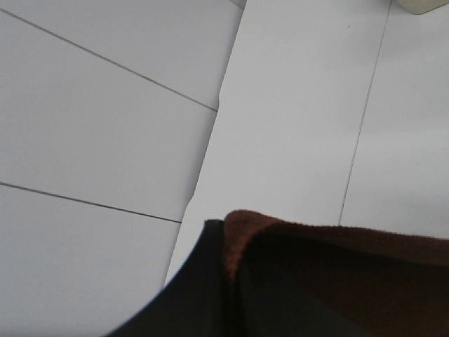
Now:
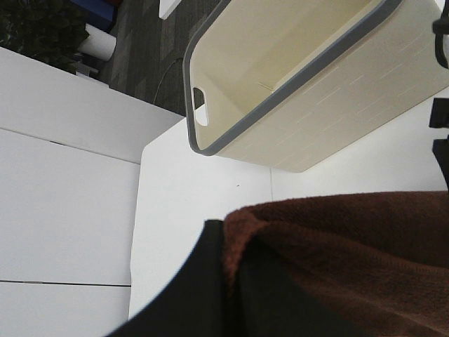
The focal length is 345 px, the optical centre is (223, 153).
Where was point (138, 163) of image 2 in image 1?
[241, 6]
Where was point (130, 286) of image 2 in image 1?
[215, 111]
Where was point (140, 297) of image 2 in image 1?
[225, 118]
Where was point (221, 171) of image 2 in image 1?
[332, 15]
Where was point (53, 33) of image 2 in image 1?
out of view
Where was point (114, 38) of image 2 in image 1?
out of view
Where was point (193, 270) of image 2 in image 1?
on the gripper
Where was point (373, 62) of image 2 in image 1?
out of view
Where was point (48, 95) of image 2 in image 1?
out of view
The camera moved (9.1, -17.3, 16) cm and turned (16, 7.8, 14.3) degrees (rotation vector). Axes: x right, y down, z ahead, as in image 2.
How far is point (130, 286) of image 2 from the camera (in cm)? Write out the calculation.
In image 1: (215, 111)
Lens distortion: small
Corrected for the turn = (215, 111) rotated by (-16, -7.8, -14.3) degrees = (169, 217)
Shift in y = 217 - 286 = -69 px
Pixels from centre = 217 - 153 = 64 px
Depth = (focal length * move down - pixels from centre * move ahead) / shift = (345 * (-17.3) - 64 * 16) / (-69) = (-5968.5 - 1024) / (-69) = -6992.5 / (-69) = 101.3 cm
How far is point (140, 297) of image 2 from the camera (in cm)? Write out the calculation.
In image 1: (225, 118)
Lens distortion: small
Corrected for the turn = (225, 118) rotated by (-16, -7.8, -14.3) degrees = (181, 221)
Shift in y = 221 - 297 = -76 px
Pixels from centre = 221 - 153 = 68 px
Depth = (focal length * move down - pixels from centre * move ahead) / shift = (345 * (-17.3) - 68 * 16) / (-76) = (-5968.5 - 1088) / (-76) = -7056.5 / (-76) = 92.8 cm
